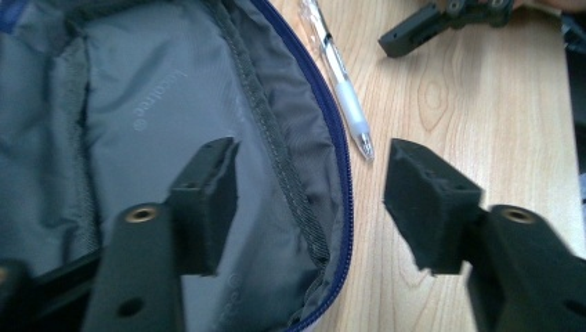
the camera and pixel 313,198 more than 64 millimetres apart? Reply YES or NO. YES
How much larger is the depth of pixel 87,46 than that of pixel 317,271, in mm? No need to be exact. roughly 44 millimetres
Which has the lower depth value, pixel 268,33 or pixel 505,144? pixel 268,33
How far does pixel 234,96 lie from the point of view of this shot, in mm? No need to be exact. roughly 173 millimetres
